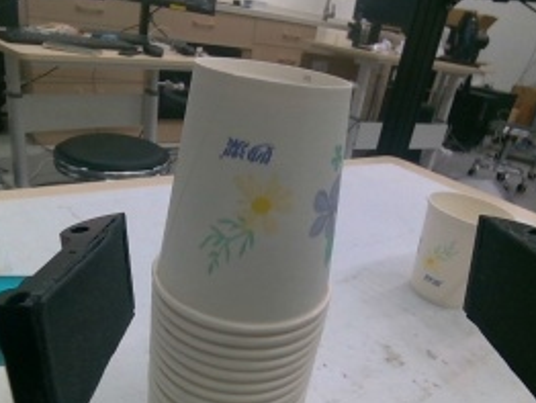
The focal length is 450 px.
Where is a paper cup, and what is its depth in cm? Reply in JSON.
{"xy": [246, 250], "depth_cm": 14.3}
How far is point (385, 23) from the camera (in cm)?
291.2
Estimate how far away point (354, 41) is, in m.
2.562
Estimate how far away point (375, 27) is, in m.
2.822
